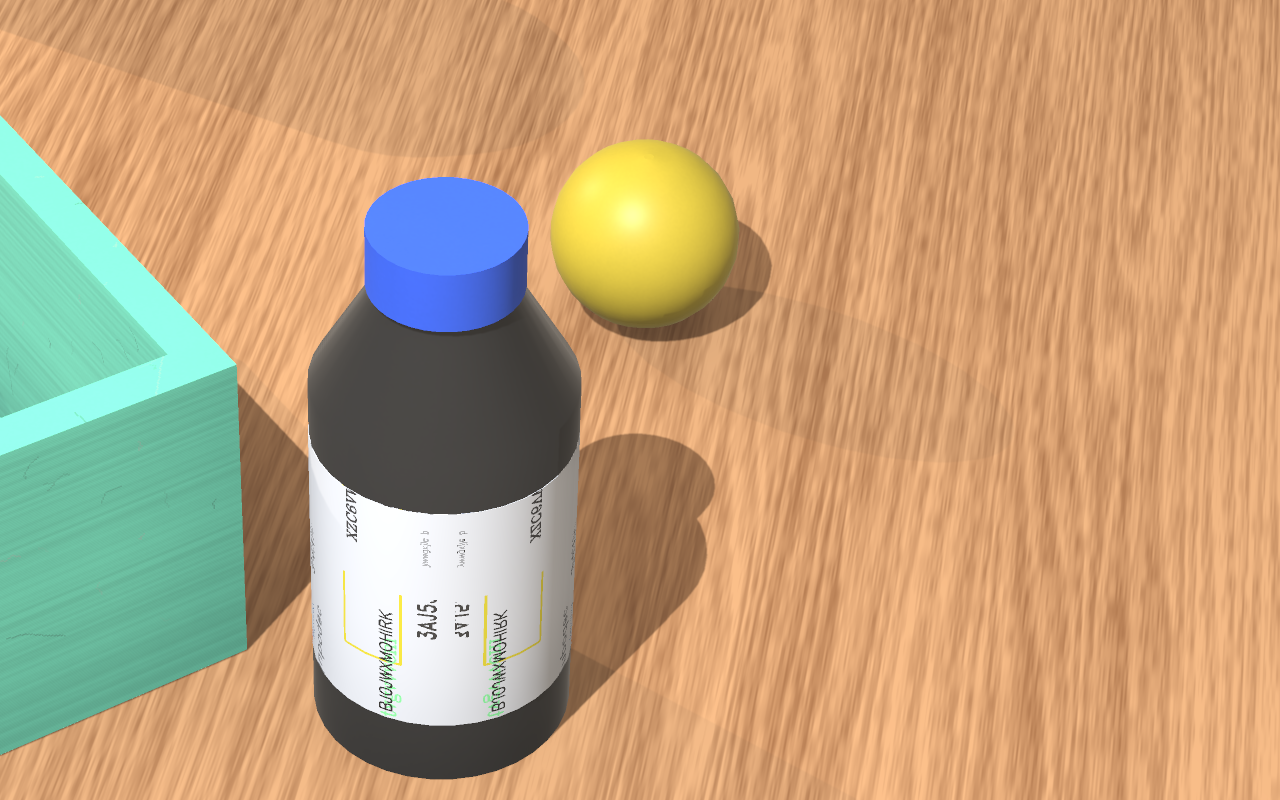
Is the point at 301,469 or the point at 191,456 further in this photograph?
the point at 301,469

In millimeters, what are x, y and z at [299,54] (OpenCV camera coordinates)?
(-85, -87, 908)

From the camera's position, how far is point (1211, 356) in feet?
2.721

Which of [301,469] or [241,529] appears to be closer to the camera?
[241,529]

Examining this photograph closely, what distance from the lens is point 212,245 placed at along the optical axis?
2.775ft

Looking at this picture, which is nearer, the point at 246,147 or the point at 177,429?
the point at 177,429

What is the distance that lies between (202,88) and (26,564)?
232 millimetres

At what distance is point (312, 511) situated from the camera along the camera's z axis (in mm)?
695

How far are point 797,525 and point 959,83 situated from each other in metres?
0.176

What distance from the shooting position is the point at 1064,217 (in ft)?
2.849

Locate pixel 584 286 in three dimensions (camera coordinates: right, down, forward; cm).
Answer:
(-1.2, -2.5, 80.9)

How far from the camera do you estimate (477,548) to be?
2.222 feet

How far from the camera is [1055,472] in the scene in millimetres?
795

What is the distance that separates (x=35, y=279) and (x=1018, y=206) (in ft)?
0.827

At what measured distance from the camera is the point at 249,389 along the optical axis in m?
0.806

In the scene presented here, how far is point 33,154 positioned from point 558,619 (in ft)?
0.484

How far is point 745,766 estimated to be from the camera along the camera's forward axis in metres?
0.721
